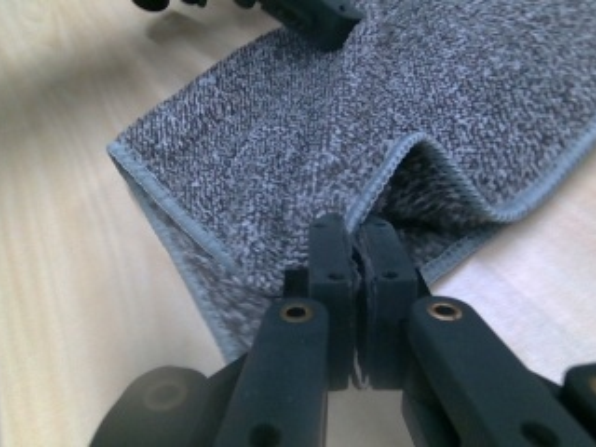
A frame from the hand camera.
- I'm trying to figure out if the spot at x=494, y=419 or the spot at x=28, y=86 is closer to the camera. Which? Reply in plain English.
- The spot at x=494, y=419 is closest.
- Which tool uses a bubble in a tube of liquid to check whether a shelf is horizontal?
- A spirit level
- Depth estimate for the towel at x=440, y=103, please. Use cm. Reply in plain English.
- Somewhere near 14.5 centimeters.
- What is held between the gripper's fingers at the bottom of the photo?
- The edge of a grey cloth
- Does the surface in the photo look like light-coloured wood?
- Yes, it does
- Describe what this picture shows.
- A black gripper pinches the edge of a speckled grey cloth with a blue-grey border on a pale wooden surface, while part of another black device touches the cloth near the top.
